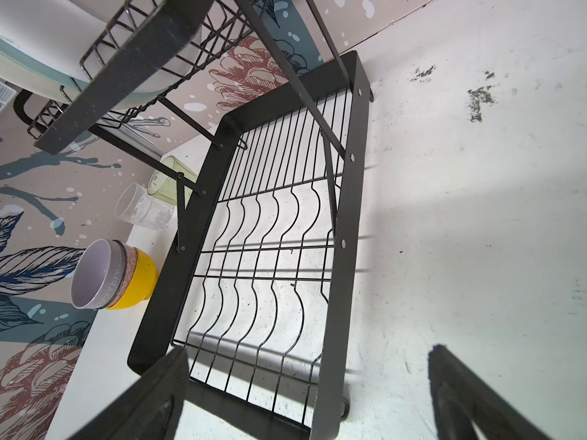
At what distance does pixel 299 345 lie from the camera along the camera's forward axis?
10.84 inches

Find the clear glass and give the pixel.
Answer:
(140, 207)

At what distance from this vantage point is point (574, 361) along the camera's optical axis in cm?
15.5

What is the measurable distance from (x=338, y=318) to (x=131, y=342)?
0.463 metres

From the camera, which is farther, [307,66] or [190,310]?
[307,66]

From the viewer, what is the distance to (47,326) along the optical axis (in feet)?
2.037

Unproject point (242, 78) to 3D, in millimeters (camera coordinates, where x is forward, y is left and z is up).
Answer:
(587, 118, 313)

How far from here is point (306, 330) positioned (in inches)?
10.94

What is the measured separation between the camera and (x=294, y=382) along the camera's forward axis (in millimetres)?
263

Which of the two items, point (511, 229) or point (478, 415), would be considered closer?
point (478, 415)

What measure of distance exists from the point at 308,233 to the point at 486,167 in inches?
7.92

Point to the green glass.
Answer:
[167, 179]

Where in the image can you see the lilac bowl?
(98, 274)

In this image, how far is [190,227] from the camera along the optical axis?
41.9 cm

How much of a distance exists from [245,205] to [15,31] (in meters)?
0.283

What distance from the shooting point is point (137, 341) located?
0.353 meters

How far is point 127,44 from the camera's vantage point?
13.9cm

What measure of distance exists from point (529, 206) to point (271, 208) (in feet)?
0.959

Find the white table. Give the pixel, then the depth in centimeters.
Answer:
(492, 228), 20.8 centimeters

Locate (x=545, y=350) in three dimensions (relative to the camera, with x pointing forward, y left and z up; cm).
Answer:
(16.5, -17.9, -8.7)

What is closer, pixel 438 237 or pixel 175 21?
pixel 175 21

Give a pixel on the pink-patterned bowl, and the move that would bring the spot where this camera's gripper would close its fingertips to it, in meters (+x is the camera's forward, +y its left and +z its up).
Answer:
(130, 272), offset (0.365, 0.292, -0.038)
